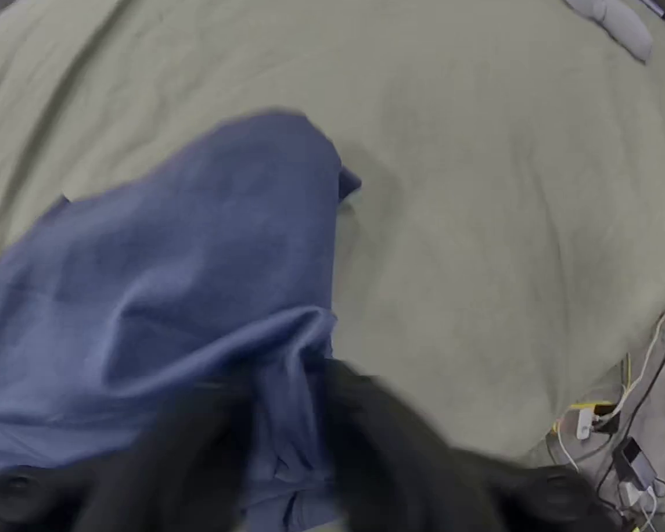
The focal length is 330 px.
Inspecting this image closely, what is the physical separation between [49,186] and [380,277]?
0.736ft

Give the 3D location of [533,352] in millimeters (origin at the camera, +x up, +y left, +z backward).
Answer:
(-38, -86, -124)

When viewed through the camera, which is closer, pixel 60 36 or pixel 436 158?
pixel 436 158

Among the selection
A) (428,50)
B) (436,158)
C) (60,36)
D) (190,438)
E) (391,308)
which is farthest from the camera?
(60,36)

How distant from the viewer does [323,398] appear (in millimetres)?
84

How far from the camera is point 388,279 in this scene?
0.14 m

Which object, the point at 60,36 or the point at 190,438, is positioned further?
the point at 60,36

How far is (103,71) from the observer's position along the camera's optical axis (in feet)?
0.66

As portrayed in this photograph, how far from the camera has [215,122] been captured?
172mm

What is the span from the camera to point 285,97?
0.17 metres

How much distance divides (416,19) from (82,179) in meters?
0.26

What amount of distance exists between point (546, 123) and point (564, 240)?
0.245ft

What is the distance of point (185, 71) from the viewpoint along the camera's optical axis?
0.19 m

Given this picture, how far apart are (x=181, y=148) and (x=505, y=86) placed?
0.20 metres

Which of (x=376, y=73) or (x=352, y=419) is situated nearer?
(x=352, y=419)

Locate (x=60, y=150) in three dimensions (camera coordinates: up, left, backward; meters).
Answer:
(0.082, 0.199, -0.177)

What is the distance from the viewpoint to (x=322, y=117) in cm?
16.8

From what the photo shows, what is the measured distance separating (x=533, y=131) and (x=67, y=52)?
16.92 inches

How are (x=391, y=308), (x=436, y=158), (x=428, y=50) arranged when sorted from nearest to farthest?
(x=391, y=308) < (x=436, y=158) < (x=428, y=50)

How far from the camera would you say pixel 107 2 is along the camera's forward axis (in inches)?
9.93

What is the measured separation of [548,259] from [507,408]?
6.9 centimetres

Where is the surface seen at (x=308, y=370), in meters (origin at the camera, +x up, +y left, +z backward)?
(-0.030, 0.007, -0.094)

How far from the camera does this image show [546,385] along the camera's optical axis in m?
0.12
